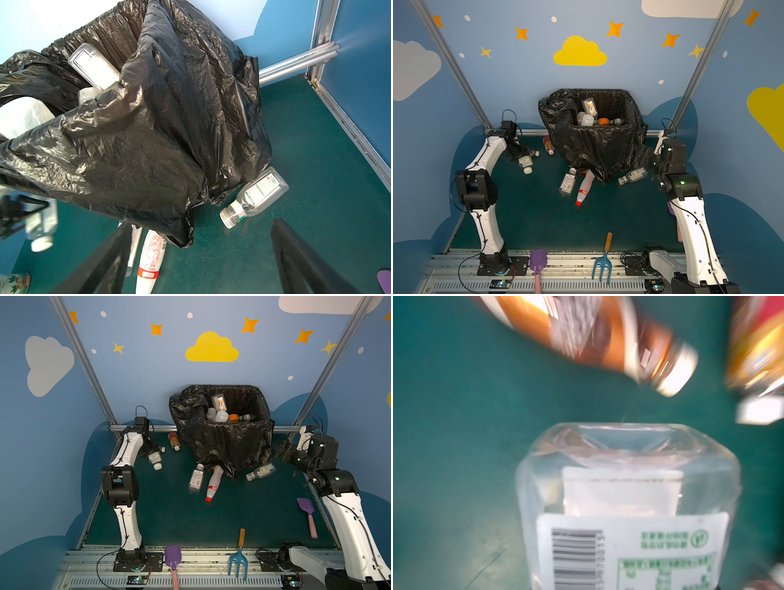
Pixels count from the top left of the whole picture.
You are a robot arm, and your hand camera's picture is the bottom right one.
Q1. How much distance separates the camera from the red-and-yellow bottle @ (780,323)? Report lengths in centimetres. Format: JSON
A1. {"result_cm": 14.1}

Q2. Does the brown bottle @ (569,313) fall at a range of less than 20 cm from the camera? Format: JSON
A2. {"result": true}

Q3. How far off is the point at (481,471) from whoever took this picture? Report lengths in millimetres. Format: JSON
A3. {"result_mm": 201}

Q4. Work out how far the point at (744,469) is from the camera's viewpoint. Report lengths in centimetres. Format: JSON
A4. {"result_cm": 21.2}

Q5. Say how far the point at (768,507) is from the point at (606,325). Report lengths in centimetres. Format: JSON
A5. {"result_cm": 25.3}

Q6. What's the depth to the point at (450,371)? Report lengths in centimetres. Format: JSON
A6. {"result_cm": 18.9}

